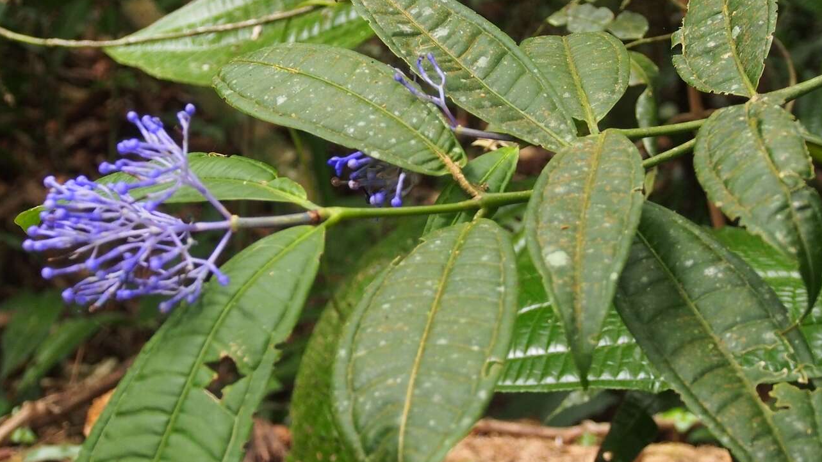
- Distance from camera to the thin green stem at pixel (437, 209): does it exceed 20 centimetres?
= Yes.
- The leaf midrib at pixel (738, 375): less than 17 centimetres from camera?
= No.
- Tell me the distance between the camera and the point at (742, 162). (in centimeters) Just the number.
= 30.3
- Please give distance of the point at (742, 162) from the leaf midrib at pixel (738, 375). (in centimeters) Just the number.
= 4.9
